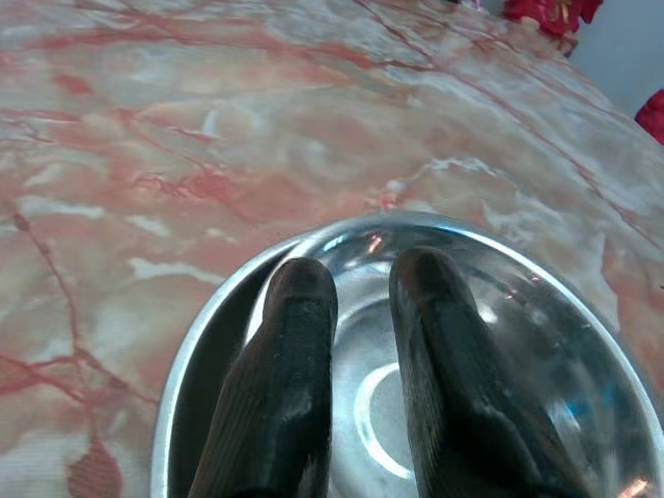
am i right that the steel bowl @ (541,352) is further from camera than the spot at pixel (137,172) No.
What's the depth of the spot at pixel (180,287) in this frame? 19.6cm.
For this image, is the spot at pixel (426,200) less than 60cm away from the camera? Yes.
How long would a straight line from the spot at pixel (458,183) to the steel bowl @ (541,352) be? 17.4cm.
